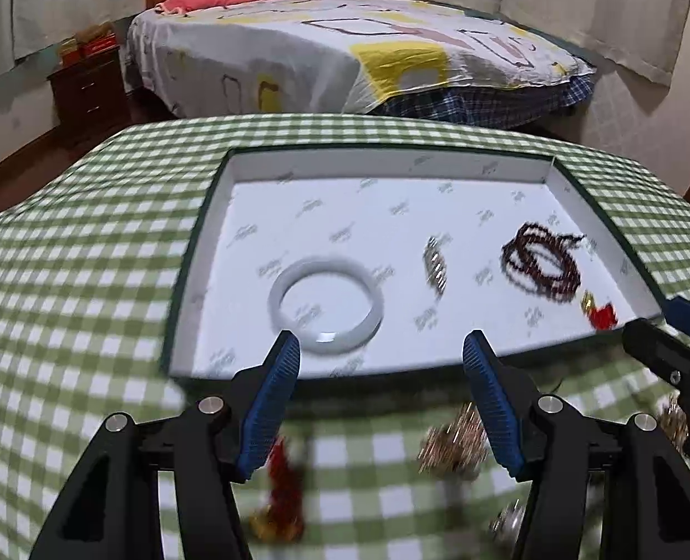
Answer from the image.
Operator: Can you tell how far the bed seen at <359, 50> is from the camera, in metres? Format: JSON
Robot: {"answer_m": 0.419}
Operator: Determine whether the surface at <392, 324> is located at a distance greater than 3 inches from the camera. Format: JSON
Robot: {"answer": true}
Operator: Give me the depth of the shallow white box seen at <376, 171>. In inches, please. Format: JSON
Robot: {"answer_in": 11.8}
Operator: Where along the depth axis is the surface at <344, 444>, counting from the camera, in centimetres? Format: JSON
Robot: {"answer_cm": 15.7}
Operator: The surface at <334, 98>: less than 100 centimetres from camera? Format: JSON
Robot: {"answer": true}
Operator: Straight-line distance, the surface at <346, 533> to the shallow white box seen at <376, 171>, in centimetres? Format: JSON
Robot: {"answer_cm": 27.8}
